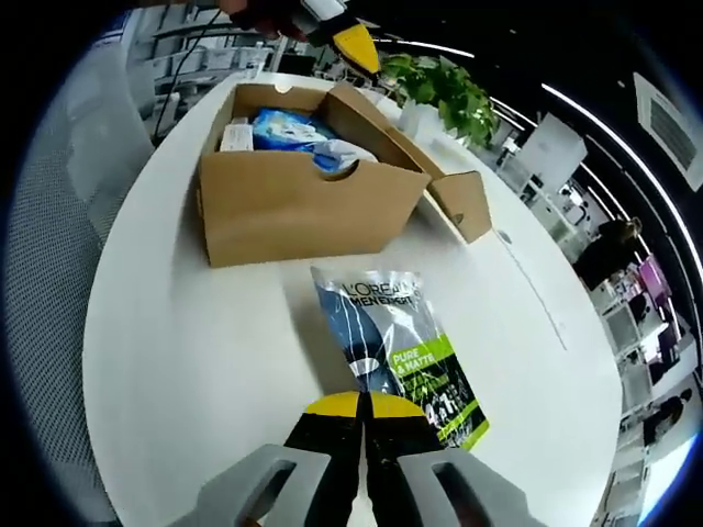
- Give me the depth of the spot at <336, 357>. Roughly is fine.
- About 15 cm.
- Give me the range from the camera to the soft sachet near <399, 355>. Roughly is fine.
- About 14 cm.
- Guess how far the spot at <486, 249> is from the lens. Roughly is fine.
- About 33 cm.
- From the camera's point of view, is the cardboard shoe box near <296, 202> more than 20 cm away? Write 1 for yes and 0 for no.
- 0
